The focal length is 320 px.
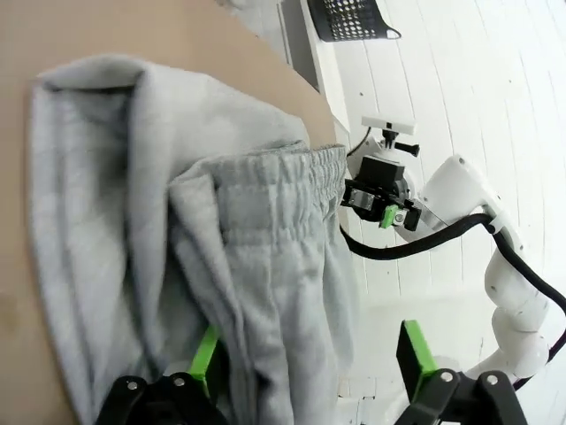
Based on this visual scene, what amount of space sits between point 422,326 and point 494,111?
133.3 cm

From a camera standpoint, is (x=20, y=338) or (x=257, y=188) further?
(x=257, y=188)

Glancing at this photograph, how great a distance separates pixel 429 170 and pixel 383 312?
2.836 ft

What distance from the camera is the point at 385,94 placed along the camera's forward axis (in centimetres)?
154.9

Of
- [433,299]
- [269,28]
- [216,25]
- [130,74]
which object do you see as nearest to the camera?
[130,74]

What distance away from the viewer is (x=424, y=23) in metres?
1.40

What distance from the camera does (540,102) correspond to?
1.32m

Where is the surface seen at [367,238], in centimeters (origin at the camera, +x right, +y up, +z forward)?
(47.9, -12.4, 174.5)

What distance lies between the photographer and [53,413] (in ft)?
0.23

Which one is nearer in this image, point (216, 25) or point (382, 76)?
point (216, 25)

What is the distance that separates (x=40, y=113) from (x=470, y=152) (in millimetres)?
1855

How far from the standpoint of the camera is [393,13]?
1.43 meters

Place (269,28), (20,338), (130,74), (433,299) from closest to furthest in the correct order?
(20,338), (130,74), (269,28), (433,299)

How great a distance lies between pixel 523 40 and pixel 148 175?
2.09 meters

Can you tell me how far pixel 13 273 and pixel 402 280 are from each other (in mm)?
1863

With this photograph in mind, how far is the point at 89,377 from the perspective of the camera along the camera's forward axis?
0.09 metres

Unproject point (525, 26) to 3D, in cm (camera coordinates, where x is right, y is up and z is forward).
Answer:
(141.8, 110.4, 120.9)

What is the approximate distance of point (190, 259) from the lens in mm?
115

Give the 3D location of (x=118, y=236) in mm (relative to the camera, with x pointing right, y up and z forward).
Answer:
(-63, -8, 113)

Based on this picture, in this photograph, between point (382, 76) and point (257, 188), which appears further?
point (382, 76)

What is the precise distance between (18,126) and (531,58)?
6.952 ft

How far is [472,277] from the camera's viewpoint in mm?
1610

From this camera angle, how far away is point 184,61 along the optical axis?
176 millimetres
